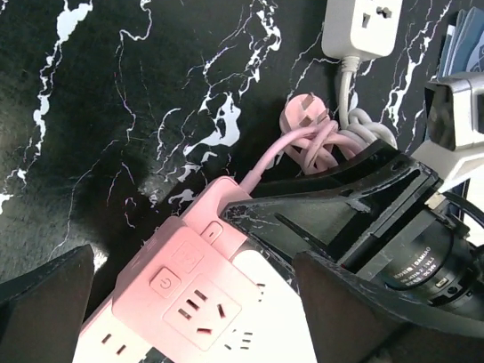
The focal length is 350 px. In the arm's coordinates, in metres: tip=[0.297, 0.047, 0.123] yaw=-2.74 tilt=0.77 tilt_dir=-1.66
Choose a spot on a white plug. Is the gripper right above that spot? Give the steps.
White plug: pixel (362, 20)
Spot straight below the gripper: (173, 238)
Error right in the image ~ 0.174 m
Error up in the image ~ 0.139 m
Image right, in the arm's axes = (cos(yaw), sin(yaw)) = (cos(-2.74), sin(-2.74)) = (-0.920, -0.391)
Image up, in the arm's axes = (-sin(yaw), cos(yaw)) = (0.391, -0.920)
Move = error right * image right + error up * image up = 0.174 * (-0.920, -0.391) + 0.139 * (0.391, -0.920) = (-0.106, -0.196) m
Target = tip + move = (0.297, 0.047) + (-0.106, -0.196) = (0.191, -0.149) m
Length of the move = sqrt((-0.106)**2 + (-0.196)**2) = 0.223 m
Lined up (within 0.02 m)? 0.223 >= 0.02, so no
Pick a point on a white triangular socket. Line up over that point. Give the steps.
White triangular socket: pixel (267, 350)
Spot straight below the gripper: (173, 238)
Error right in the image ~ 0.099 m
Error up in the image ~ -0.122 m
Image right, in the arm's axes = (cos(yaw), sin(yaw)) = (cos(-2.74), sin(-2.74)) = (-0.920, -0.391)
Image up, in the arm's axes = (-sin(yaw), cos(yaw)) = (0.391, -0.920)
Move = error right * image right + error up * image up = 0.099 * (-0.920, -0.391) + (-0.122) * (0.391, -0.920) = (-0.139, 0.074) m
Target = tip + move = (0.297, 0.047) + (-0.139, 0.074) = (0.158, 0.121) m
Length of the move = sqrt((-0.139)**2 + 0.074**2) = 0.157 m
Lined up to begin with (within 0.02 m)? 0.157 >= 0.02, so no
